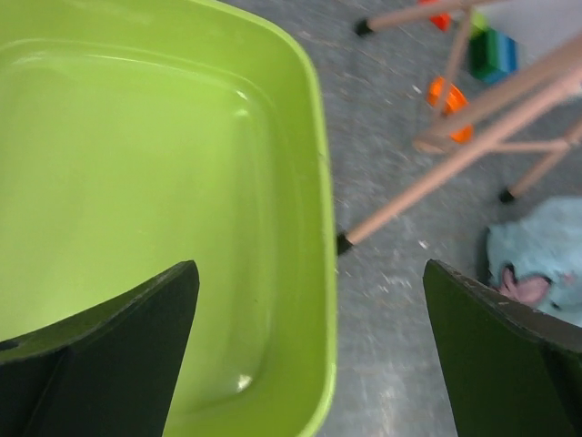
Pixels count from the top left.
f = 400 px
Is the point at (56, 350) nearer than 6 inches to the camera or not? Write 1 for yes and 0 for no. 1
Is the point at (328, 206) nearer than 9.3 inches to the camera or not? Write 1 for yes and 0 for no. 0
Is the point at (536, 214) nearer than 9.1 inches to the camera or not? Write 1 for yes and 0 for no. 0
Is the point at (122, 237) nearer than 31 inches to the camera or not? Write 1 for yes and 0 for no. 1
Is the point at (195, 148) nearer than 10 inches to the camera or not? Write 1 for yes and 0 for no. 0
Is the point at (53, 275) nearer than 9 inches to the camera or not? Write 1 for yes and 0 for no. 0
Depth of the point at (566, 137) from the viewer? 14.3 inches.
